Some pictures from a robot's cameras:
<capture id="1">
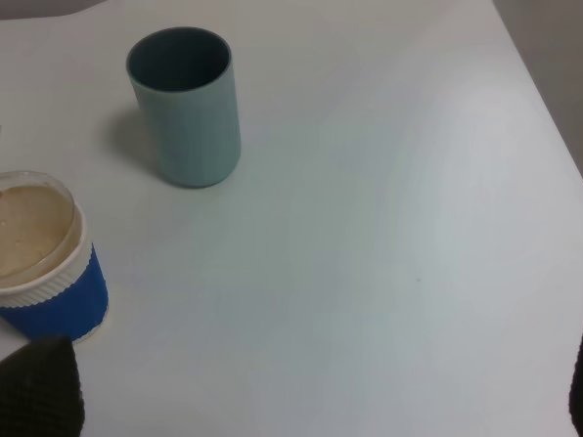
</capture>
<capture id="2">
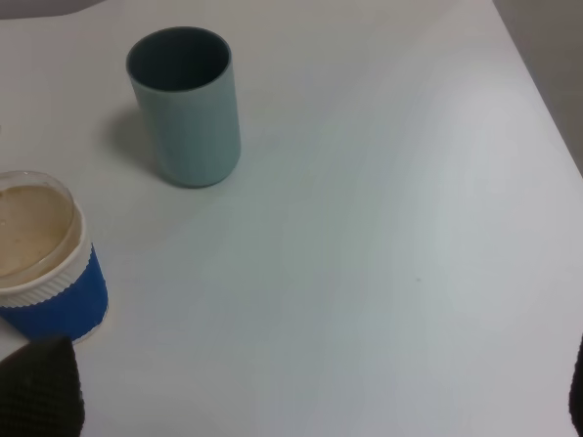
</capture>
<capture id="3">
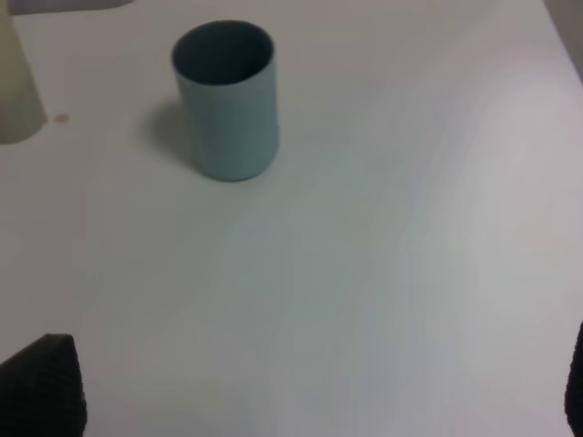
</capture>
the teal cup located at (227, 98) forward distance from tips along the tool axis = 0.288 meters
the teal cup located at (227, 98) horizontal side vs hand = Left
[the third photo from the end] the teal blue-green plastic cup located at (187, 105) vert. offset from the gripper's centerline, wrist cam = Up: 0.008 meters
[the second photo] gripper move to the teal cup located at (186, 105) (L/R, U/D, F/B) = Left: 0.083 meters / up: 0.008 meters / forward: 0.283 meters
